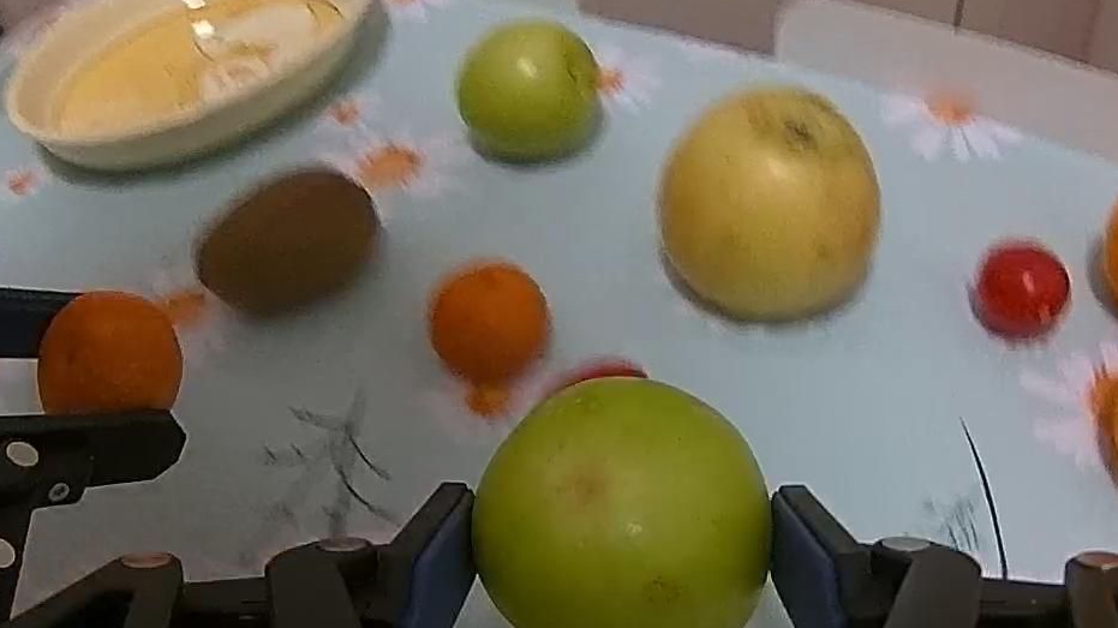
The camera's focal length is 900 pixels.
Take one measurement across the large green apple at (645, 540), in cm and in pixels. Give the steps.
Actual size ≈ 4.4 cm
Endpoints: (499, 447), (754, 611)
Apparent size = sqrt((754 - 499)^2 + (611 - 447)^2) = 303 px
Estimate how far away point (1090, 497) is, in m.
0.23
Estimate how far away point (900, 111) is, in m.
0.36
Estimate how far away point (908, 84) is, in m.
0.36
